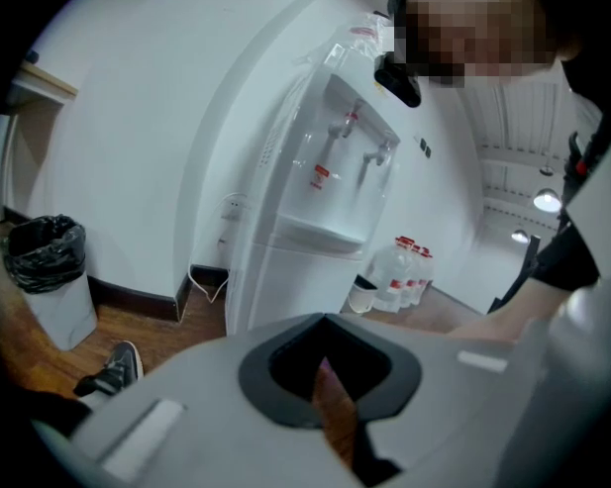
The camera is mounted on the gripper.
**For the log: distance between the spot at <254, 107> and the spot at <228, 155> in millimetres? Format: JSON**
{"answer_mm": 226}

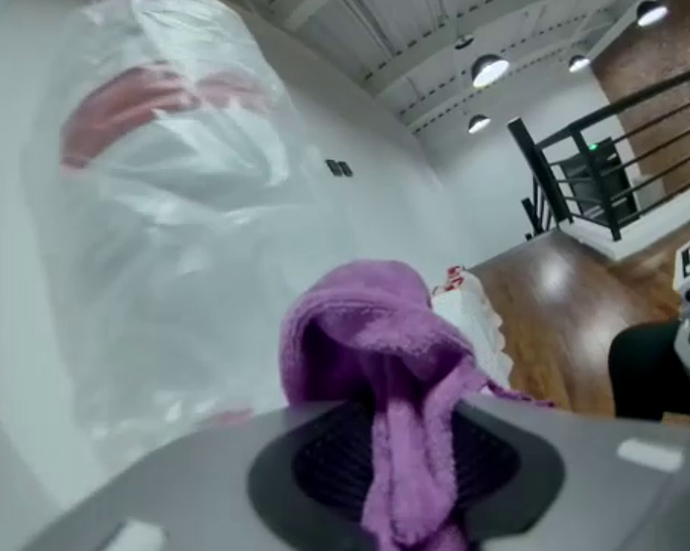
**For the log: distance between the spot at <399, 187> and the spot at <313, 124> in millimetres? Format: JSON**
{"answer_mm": 860}

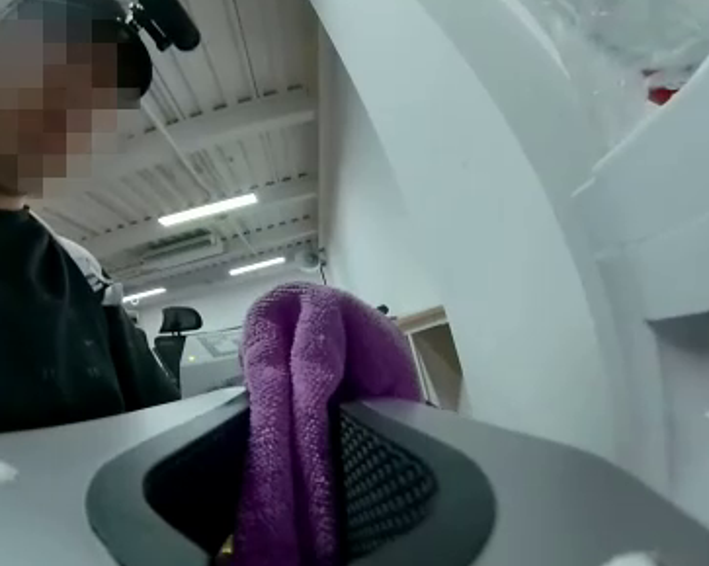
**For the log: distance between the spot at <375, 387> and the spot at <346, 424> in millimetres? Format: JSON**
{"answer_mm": 19}

